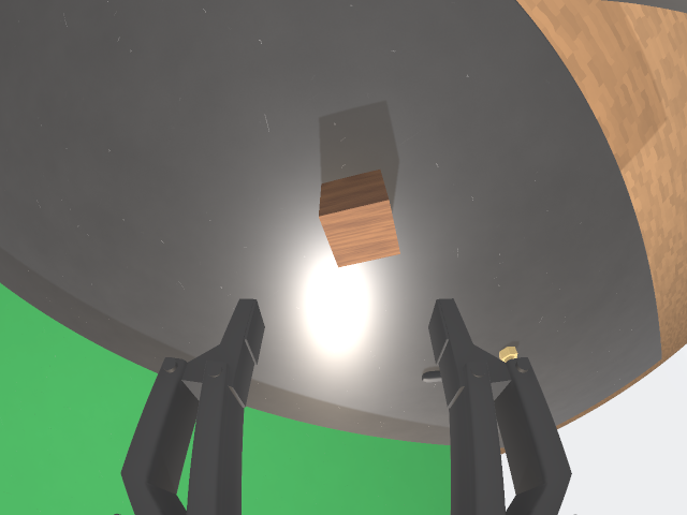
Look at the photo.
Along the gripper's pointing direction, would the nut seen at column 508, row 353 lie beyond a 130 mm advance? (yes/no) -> no
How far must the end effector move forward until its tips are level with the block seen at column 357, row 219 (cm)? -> approximately 6 cm
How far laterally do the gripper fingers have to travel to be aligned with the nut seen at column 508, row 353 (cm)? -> right by 18 cm
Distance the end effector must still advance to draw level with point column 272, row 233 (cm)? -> approximately 10 cm
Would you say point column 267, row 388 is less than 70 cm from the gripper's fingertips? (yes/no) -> yes
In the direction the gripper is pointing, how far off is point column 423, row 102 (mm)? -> approximately 97 mm
